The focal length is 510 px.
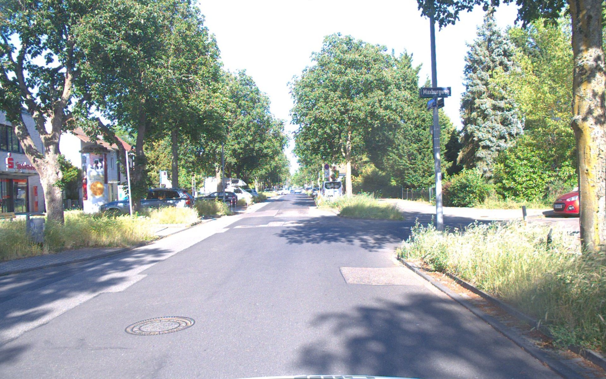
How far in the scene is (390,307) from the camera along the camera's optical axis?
21.9 feet

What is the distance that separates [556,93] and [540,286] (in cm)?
2017

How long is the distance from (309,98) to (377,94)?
4.47 m

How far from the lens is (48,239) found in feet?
43.5

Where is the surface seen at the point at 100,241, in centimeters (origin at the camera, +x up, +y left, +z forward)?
(-154, 611, 1501)

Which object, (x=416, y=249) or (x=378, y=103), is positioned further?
(x=378, y=103)

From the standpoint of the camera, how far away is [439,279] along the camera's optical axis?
8.53 meters

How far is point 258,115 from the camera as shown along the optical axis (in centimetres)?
4765

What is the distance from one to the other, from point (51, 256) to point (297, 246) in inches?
244

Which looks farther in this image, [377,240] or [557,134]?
[557,134]

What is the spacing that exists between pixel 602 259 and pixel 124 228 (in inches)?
520

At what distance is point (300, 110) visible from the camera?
3408cm

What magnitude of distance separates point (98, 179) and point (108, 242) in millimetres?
15714

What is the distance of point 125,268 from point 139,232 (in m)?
5.76

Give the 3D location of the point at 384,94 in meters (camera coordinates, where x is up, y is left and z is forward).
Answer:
(5.97, -5.23, 34.95)

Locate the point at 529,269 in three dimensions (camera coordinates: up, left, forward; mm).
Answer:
(-951, -2666, 6132)

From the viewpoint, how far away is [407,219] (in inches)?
917

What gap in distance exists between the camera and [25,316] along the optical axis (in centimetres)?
667

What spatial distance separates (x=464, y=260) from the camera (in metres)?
8.31

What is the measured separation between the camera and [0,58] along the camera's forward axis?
44.8 ft

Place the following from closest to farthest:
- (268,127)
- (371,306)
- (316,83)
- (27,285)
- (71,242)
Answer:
(371,306)
(27,285)
(71,242)
(316,83)
(268,127)

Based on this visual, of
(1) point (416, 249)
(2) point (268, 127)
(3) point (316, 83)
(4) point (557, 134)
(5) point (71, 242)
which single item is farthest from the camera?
(2) point (268, 127)

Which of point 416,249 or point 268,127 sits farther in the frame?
point 268,127
